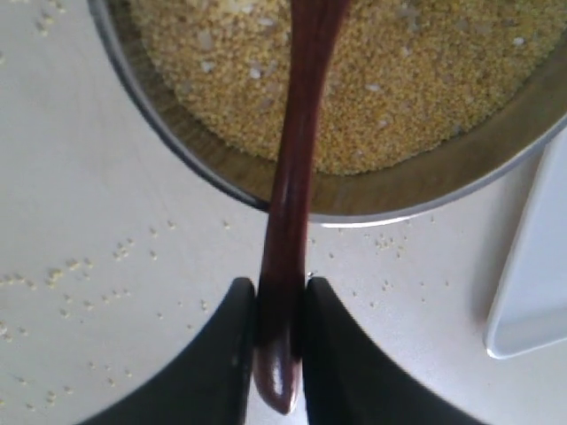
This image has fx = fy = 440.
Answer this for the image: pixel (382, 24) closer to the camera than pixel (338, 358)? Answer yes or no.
no
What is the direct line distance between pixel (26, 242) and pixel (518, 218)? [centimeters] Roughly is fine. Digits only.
25
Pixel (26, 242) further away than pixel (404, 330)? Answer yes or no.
no
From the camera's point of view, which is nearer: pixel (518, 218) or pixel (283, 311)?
pixel (283, 311)
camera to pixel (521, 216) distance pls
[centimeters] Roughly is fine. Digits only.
25
